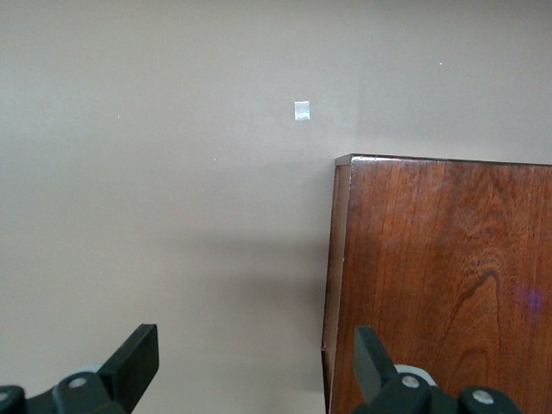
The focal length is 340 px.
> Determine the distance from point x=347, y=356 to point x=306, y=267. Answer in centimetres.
It's about 22 centimetres.
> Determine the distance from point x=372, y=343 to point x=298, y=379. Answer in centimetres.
It's about 54 centimetres.
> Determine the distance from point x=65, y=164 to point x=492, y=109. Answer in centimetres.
It's about 72 centimetres.
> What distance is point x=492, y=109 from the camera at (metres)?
It's about 0.53 metres away.
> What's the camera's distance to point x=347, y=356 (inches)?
Close to 15 inches.
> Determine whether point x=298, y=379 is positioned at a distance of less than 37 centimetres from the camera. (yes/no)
no
